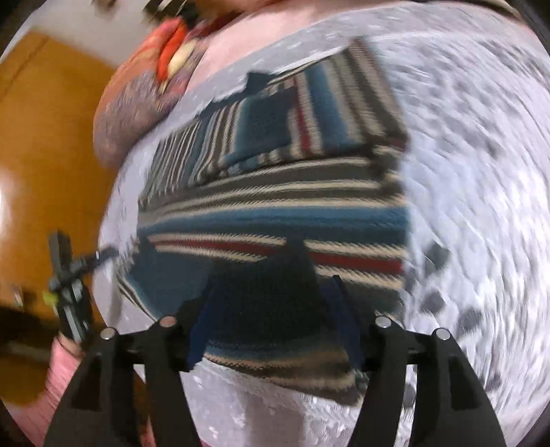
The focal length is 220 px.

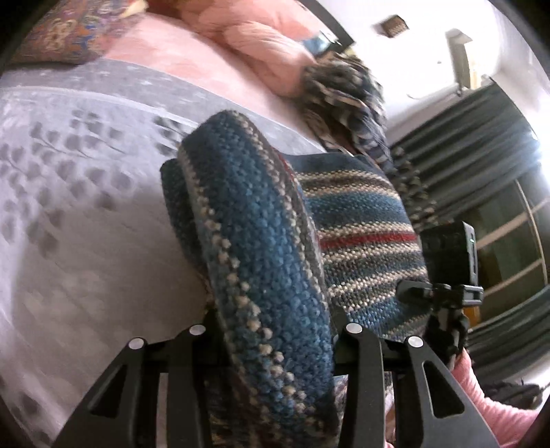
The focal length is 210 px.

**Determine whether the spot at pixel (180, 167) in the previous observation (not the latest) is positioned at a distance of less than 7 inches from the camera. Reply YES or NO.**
NO

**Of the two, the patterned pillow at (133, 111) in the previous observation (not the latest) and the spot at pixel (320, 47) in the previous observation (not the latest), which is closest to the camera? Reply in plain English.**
The spot at pixel (320, 47) in the previous observation (not the latest) is the nearer one.

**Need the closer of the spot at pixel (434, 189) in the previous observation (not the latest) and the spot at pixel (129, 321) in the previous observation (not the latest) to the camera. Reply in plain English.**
The spot at pixel (434, 189) in the previous observation (not the latest) is in front.

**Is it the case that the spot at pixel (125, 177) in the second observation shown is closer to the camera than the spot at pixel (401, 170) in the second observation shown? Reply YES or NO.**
YES

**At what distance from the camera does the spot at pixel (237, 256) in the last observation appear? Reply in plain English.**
That's 2.6 inches.

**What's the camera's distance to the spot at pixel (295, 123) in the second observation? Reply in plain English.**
The camera is 24.6 inches from the spot at pixel (295, 123) in the second observation.

